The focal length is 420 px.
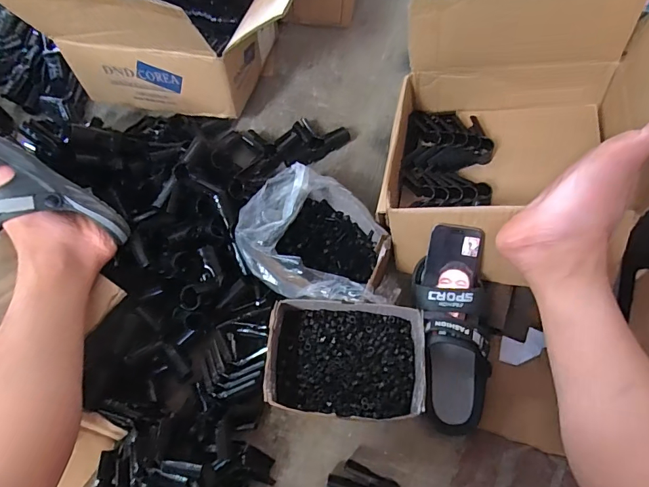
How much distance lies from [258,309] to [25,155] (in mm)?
365

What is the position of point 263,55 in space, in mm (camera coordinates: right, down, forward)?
(-124, -380, 857)

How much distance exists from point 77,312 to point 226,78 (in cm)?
43.6

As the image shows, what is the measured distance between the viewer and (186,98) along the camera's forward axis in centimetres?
76.1

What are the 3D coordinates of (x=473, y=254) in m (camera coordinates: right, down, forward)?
(0.208, 0.015, 0.592)

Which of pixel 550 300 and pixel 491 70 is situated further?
pixel 491 70

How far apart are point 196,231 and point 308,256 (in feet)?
0.60

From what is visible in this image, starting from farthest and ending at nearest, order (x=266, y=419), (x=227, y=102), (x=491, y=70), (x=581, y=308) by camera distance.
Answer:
(x=227, y=102) > (x=491, y=70) > (x=266, y=419) > (x=581, y=308)

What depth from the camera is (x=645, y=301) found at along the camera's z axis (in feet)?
1.86

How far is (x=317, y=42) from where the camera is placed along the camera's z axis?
3.093 ft

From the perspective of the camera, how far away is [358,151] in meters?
0.81

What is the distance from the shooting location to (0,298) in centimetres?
57.2

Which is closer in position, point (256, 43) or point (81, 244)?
point (81, 244)

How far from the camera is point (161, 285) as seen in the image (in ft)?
2.16

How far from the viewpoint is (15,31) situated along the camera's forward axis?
2.997 feet

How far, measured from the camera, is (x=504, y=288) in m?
0.65

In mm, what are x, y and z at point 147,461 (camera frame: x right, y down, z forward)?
(-229, 283, 549)

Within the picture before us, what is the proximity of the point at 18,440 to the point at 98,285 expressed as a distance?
209mm

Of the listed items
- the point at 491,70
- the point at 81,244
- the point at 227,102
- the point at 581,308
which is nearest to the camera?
the point at 581,308

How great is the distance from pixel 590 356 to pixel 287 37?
2.774 ft

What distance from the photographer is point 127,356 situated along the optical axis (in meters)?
0.57

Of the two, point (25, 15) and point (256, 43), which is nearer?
point (25, 15)

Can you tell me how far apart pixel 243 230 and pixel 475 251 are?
1.085 ft
